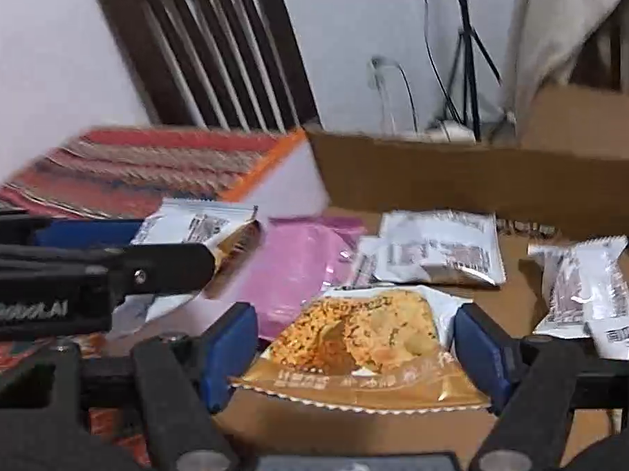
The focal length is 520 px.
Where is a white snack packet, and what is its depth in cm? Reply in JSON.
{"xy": [426, 247], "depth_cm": 30.5}
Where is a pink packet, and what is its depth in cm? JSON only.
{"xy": [303, 256], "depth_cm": 29.5}
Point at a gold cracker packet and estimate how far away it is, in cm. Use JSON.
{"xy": [357, 350], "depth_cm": 12.1}
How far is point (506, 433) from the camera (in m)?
0.063
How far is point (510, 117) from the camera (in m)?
1.052
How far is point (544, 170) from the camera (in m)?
0.295
